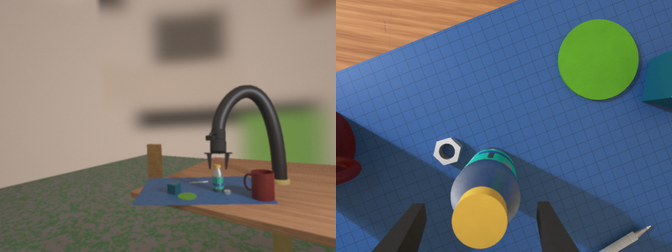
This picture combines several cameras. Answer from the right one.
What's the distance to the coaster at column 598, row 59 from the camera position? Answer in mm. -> Maybe 238 millimeters.
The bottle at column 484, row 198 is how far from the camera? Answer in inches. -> Depth: 4.7 inches.
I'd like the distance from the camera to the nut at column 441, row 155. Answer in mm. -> 236 millimeters from the camera.
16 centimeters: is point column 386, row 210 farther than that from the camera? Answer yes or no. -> Yes
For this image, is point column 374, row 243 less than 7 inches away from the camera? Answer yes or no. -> No
